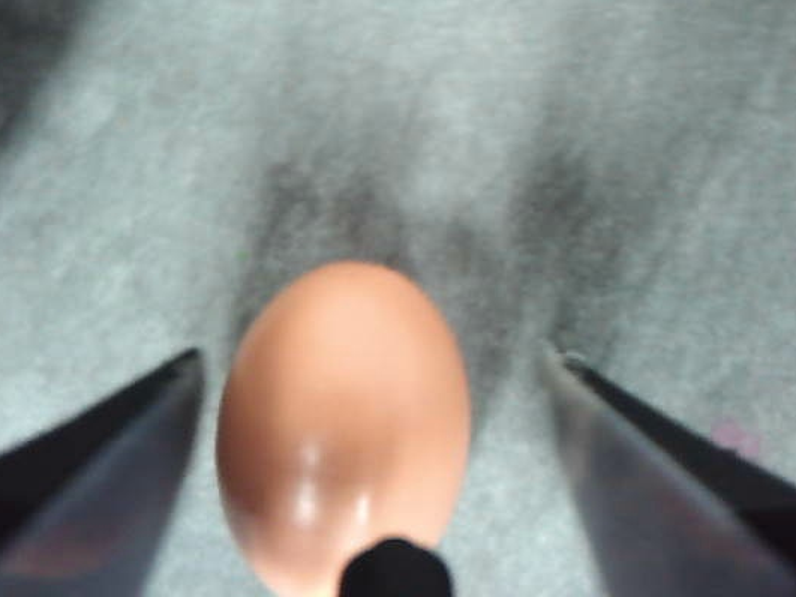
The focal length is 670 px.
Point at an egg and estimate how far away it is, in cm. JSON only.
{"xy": [341, 417], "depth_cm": 10.3}
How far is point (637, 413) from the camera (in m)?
0.10
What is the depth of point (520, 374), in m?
0.14
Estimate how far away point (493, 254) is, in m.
0.14
